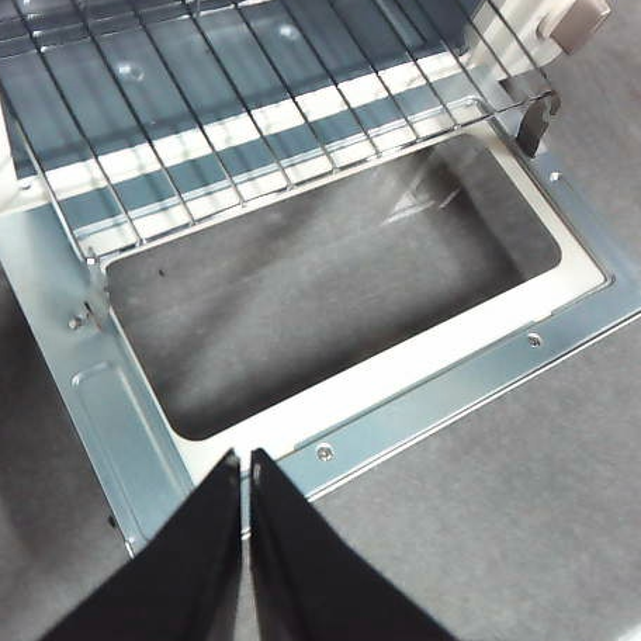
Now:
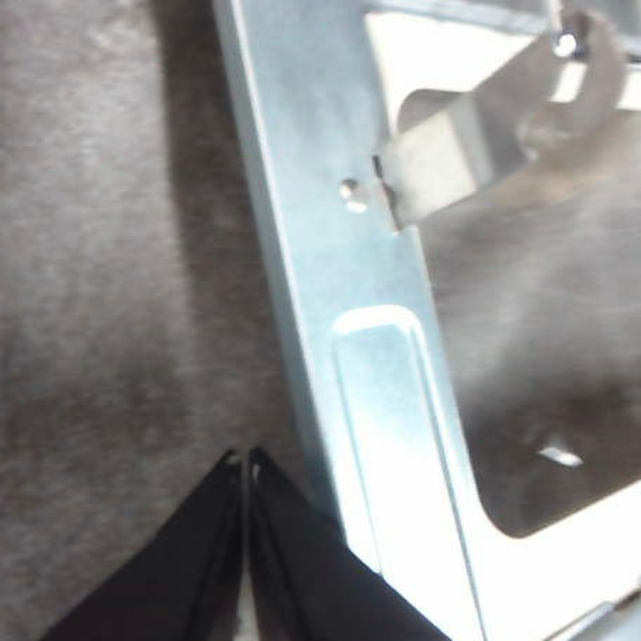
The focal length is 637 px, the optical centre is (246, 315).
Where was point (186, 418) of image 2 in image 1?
[79, 439]
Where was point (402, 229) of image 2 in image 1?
[108, 329]
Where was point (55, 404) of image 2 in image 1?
[14, 448]
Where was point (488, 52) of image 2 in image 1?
[171, 221]
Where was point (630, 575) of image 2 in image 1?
[287, 445]
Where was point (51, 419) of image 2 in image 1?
[13, 455]
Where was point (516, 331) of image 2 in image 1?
[283, 337]
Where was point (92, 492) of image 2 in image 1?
[38, 481]
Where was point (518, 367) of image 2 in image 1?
[288, 358]
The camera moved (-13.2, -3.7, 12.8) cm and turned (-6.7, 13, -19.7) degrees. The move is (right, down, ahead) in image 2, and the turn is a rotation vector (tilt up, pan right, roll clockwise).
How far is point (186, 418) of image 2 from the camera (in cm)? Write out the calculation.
Match in image 1: (79, 439)
Lens distortion: small
With the camera's turn undone = (79, 439) rotated by (6.7, -13, 19.7) degrees = (-106, 278)
Parallax in x = -106 - 186 = -292 px
Pixels from centre = -106 - 246 = -352 px
Depth = (focal length × move right - pixels from centre × move ahead) / parallax = (637 × (-13.2) - (-352) × 12.8) / (-292) = (-8408.4 - (-4505.6)) / (-292) = -3902.8 / (-292) = 13.4 cm
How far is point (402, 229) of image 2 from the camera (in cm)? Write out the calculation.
Match in image 1: (108, 329)
Lens distortion: small
With the camera's turn undone = (108, 329) rotated by (6.7, -13, 19.7) degrees = (-36, 176)
Parallax in x = -36 - 402 = -438 px
Pixels from centre = -36 - 246 = -282 px
Depth = (focal length × move right - pixels from centre × move ahead) / parallax = (637 × (-13.2) - (-282) × 12.8) / (-438) = (-8408.4 - (-3609.6)) / (-438) = -4798.8 / (-438) = 11.0 cm
